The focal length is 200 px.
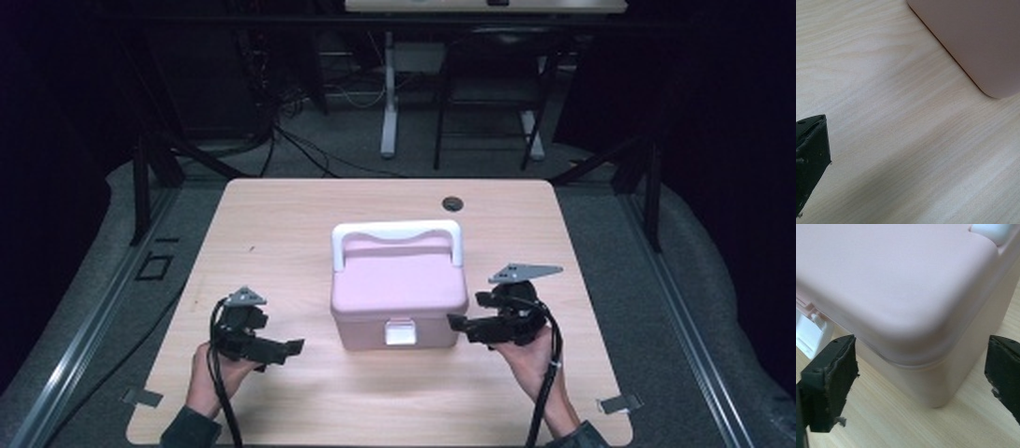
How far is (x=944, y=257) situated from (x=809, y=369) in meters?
0.080

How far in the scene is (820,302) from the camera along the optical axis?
0.121 metres

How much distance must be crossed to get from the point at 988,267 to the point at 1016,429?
0.158 meters

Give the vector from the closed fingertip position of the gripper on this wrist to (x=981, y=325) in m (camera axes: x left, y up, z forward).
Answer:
(-0.051, 0.017, 0.046)

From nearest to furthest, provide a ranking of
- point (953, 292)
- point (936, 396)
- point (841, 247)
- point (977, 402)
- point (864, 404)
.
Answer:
point (953, 292) < point (841, 247) < point (936, 396) < point (977, 402) < point (864, 404)

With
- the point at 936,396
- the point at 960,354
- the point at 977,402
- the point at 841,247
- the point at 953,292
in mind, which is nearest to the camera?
the point at 953,292

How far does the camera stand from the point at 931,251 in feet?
0.344

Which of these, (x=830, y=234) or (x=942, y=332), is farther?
(x=830, y=234)

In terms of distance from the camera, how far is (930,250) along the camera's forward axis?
0.105m

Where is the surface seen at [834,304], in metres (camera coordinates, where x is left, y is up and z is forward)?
(0.040, 0.017, 0.109)

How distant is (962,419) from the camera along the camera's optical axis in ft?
0.655

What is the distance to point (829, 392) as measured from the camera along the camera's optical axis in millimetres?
68

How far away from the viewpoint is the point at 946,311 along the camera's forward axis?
0.093 m

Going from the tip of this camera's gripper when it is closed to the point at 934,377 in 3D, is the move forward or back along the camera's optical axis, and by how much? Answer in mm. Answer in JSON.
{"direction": "forward", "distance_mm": 24}

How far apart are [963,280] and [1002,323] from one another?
0.572 feet

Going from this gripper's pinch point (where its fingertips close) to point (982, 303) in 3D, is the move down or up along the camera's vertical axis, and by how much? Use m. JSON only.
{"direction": "up", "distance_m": 0.027}

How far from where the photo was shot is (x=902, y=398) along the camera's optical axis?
0.221 metres

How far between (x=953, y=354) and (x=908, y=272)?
0.063 m

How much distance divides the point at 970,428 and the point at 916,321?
0.152 m

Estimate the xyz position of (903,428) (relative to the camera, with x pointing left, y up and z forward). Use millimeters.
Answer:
(4, -94, 205)

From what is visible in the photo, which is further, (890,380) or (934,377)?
(890,380)

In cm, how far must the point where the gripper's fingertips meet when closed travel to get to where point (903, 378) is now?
5.3

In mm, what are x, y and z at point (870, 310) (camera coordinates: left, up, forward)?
(18, 12, 97)

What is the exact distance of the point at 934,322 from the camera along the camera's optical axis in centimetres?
9.2

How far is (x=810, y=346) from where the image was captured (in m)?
0.141

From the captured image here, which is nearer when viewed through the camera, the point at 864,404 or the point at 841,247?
the point at 841,247

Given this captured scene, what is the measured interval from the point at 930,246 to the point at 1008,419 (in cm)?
17.4
